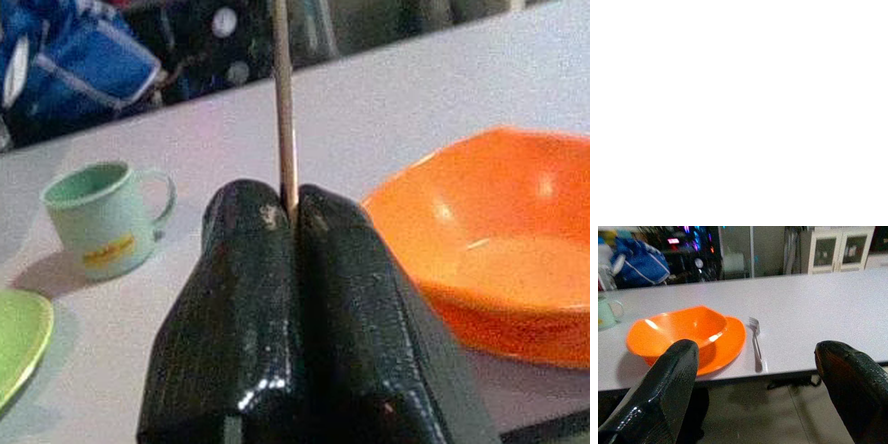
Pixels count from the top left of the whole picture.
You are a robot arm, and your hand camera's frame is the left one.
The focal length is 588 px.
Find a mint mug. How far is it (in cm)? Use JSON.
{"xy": [103, 218], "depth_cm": 44.9}
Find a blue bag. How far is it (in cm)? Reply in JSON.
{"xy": [62, 65], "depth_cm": 94.3}
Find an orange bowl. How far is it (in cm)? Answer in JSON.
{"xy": [552, 246], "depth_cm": 35.7}
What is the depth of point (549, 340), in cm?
26.3
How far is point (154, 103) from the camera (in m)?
0.979
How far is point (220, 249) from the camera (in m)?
0.074
